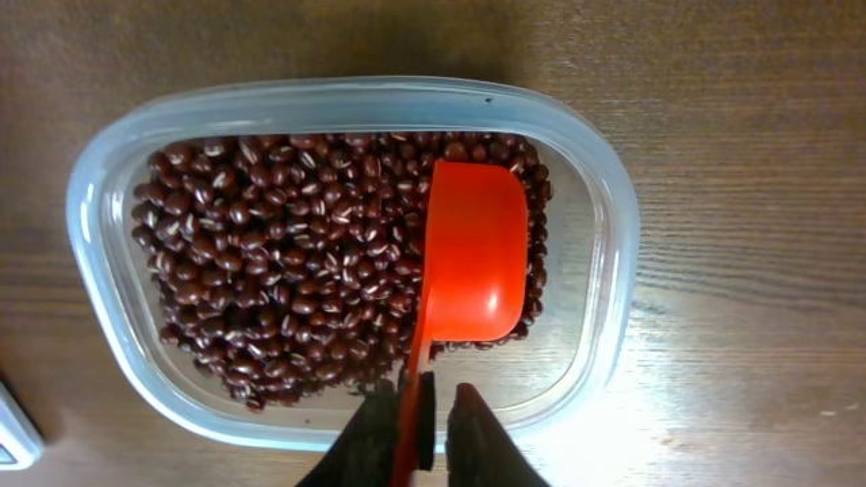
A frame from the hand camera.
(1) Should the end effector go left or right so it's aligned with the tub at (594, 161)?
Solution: right
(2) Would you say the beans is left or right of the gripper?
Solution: left
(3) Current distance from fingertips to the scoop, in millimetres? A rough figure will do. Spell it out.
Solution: forty-five millimetres
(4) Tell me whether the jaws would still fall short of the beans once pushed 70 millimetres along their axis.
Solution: no
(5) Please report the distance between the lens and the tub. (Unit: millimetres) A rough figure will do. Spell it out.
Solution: one hundred ten millimetres
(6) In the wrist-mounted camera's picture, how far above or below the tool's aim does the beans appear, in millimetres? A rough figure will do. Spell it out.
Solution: three millimetres up
